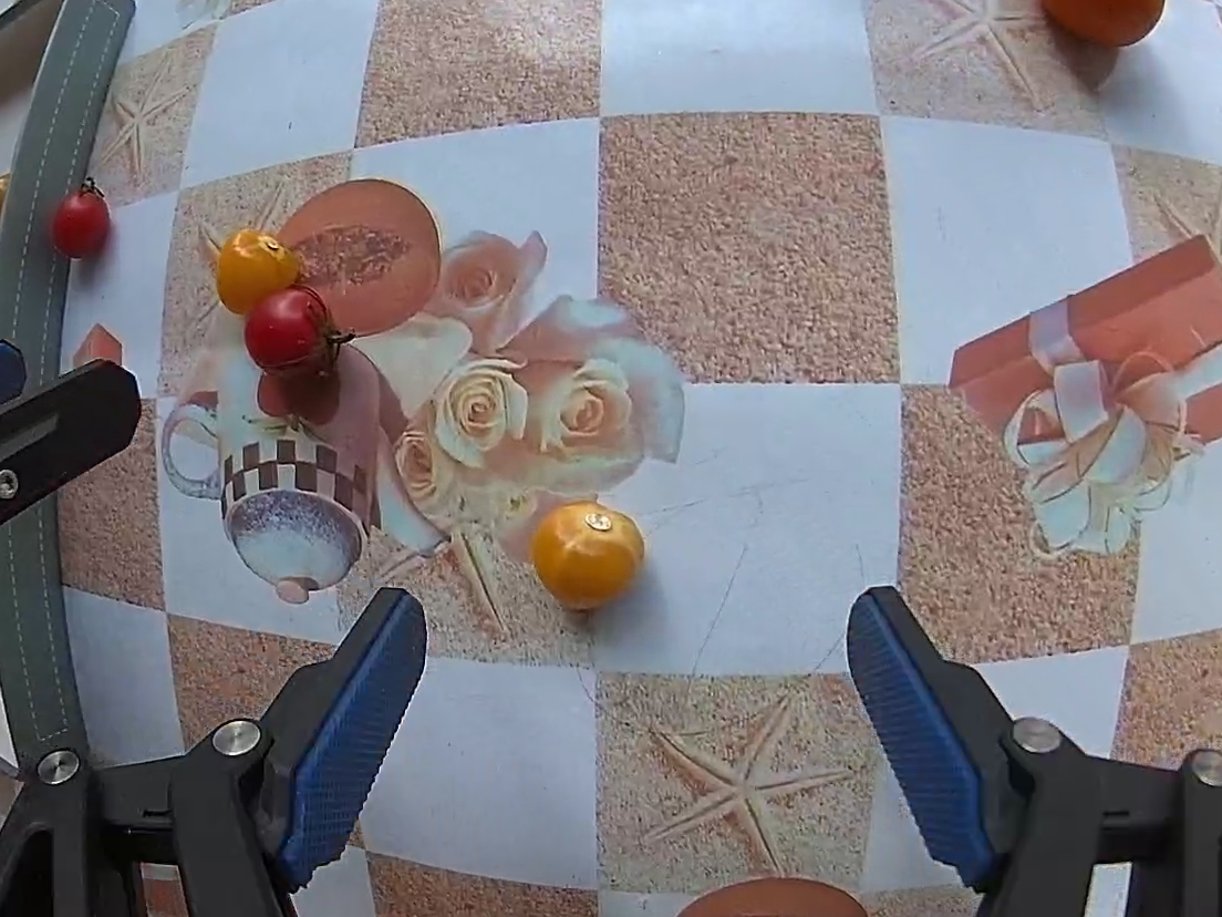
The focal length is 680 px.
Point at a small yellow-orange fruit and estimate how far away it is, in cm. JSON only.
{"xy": [588, 552], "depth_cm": 12.8}
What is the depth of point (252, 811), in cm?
6.1
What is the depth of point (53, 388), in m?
0.091
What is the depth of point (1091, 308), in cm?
13.3
